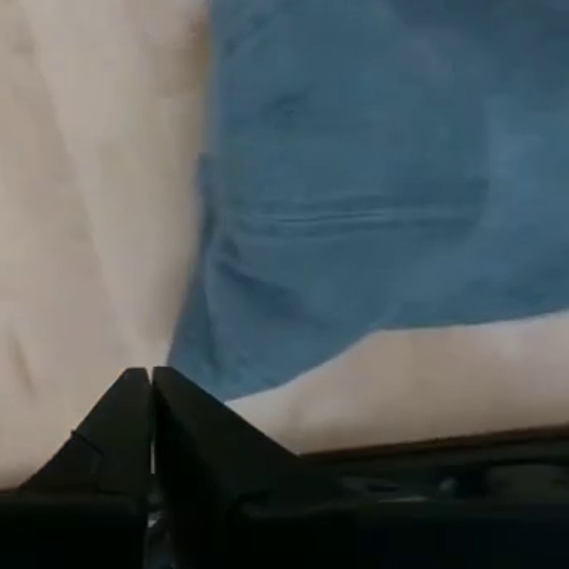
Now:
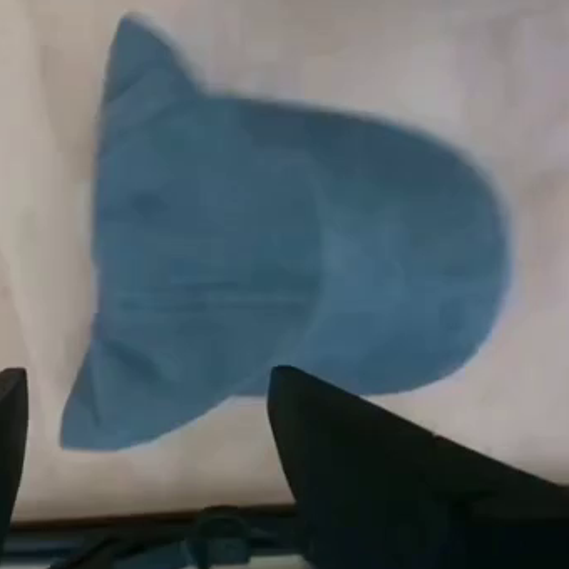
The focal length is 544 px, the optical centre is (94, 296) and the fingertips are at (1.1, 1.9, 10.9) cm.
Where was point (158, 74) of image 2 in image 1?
out of view
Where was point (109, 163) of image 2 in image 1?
[239, 61]
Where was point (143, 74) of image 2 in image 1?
out of view
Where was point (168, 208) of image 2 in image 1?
[313, 109]
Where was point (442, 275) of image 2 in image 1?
out of view
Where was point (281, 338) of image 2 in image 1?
[436, 260]
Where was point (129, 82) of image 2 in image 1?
out of view
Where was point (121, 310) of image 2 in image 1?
[252, 238]
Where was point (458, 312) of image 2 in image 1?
out of view
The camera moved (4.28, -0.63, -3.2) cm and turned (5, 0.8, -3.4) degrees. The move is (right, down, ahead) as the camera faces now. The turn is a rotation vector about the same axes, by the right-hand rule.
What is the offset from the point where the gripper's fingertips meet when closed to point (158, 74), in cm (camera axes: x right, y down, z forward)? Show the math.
Match in image 1: out of view, so can't triangulate
Depth ≈ 22.4 cm
Right of the camera = (x - centre x) · depth / focal length = (158 - 94) · 22.4 / 544 = 2.6 cm
Down from the camera = (y - centre y) · depth / focal length = (74 - 296) · 22.4 / 544 = -9.1 cm
Offset = (right, down, depth) - fingertips = (2.6, -9.1, 22.4) - (1.1, 1.9, 10.9) = (1.5, -11.0, 11.5) cm
Would the fingertips close on that exact spot? no
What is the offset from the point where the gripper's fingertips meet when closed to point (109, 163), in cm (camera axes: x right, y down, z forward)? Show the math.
Match in image 1: (239, 61)
Lens distortion: small
Corrected for the turn = (239, 61) rotated by (-5, -0.8, 3.4) degrees = (238, 124)
Disparity in x = 238 - 109 = 129 px
Pixels from centre = 238 - 94 = 144 px
Depth = (focal length · move right - pixels from centre · move ahead) / disparity = (544 · 4.28 - 144 · (-3.2)) / 129 = (2328.32 - (-460.8)) / 129 = 2789.12 / 129 = 21.6 cm
Right of the camera = (x - centre x) · depth / focal length = (109 - 94) · 21.6 / 544 = 0.6 cm
Down from the camera = (y - centre y) · depth / focal length = (163 - 296) · 21.6 / 544 = -5.3 cm
Offset = (right, down, depth) - fingertips = (0.6, -5.3, 21.6) - (1.1, 1.9, 10.9) = (-0.5, -7.2, 10.7) cm
Would the fingertips close on that exact spot? no
